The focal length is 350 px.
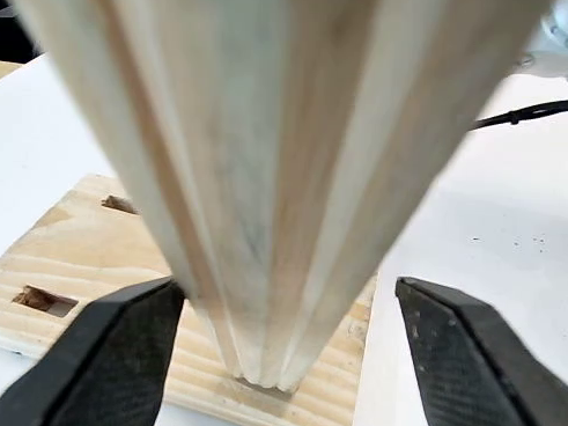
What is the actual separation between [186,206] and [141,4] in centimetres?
3.1

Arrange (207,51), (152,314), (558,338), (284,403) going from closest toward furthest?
(207,51), (152,314), (284,403), (558,338)

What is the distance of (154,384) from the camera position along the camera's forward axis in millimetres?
74

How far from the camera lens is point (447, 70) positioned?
0.040 metres

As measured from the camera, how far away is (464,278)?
25.7cm

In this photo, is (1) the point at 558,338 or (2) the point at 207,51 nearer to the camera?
(2) the point at 207,51

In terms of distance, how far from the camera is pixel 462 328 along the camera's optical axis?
64mm

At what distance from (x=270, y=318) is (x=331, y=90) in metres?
0.060

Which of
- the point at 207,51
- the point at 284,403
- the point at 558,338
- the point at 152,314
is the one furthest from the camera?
the point at 558,338

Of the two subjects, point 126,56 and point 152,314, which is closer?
point 126,56

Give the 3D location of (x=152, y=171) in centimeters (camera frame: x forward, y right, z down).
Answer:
(5.7, -2.1, -0.6)

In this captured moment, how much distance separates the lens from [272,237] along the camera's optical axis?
0.199ft

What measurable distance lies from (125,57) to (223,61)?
0.043 feet

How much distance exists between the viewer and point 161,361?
7.8 centimetres

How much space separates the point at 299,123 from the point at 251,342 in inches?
2.91

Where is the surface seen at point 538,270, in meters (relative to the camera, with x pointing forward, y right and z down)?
(0.266, 0.195, 0.044)

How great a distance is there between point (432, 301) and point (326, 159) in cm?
4.6

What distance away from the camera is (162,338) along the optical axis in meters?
0.079

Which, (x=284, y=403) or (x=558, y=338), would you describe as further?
(x=558, y=338)

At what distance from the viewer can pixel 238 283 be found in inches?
2.97

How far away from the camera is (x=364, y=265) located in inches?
2.62

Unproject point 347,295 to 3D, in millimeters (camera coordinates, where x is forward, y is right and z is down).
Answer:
(77, 14, 19)
